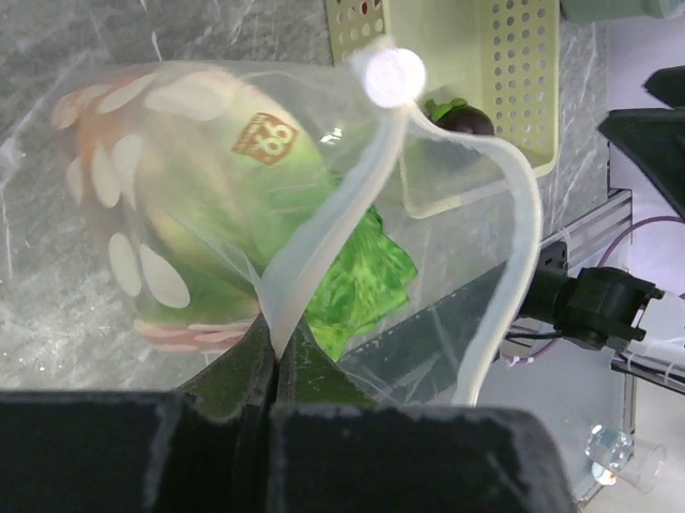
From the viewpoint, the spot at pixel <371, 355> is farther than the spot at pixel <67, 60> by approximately 207 millimetres.
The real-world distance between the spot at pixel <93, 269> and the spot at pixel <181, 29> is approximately 184 millimetres.
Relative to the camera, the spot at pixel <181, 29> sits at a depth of 323 millimetres.
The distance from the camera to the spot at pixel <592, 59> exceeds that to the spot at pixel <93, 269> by 321 millimetres.
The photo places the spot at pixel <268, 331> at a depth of 114 millimetres.
